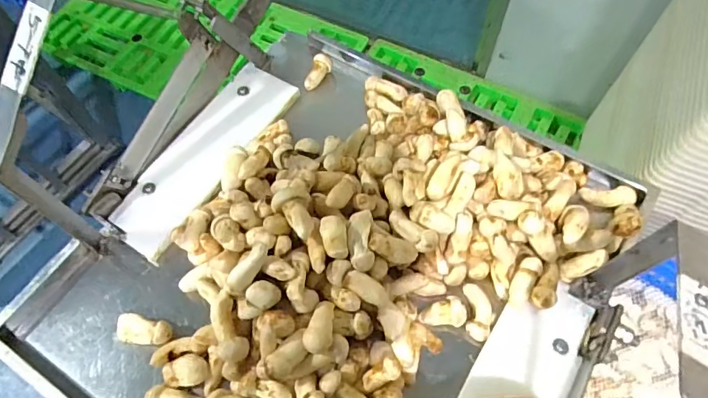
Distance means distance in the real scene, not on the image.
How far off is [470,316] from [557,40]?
3.806 ft

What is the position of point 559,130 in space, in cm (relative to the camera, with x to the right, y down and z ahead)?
(65.2, -21.9, 151.1)

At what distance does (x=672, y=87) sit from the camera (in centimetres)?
88.6

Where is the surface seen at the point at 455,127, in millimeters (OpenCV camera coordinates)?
(129, -92, 607)

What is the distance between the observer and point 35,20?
424mm

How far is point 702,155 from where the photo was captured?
0.764m

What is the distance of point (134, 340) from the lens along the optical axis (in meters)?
0.542

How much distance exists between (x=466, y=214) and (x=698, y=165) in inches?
19.25

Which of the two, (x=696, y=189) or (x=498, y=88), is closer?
(x=696, y=189)

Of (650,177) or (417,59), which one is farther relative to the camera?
(417,59)

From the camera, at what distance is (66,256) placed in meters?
0.602

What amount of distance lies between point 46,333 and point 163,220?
186mm

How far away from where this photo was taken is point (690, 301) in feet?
1.055

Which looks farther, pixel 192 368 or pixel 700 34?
pixel 700 34

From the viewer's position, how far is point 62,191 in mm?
1337

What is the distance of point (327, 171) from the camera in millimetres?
593

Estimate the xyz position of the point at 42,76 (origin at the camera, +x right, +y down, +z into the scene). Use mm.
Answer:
(-754, -297, 1153)

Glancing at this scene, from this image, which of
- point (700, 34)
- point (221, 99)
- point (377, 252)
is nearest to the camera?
point (377, 252)

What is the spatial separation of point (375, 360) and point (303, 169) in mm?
239

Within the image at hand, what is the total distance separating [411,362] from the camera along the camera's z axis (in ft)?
1.683

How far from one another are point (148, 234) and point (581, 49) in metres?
1.313

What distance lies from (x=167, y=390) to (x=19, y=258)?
1.057 m

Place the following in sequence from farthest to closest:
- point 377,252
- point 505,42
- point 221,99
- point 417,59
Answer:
point 417,59 → point 505,42 → point 221,99 → point 377,252
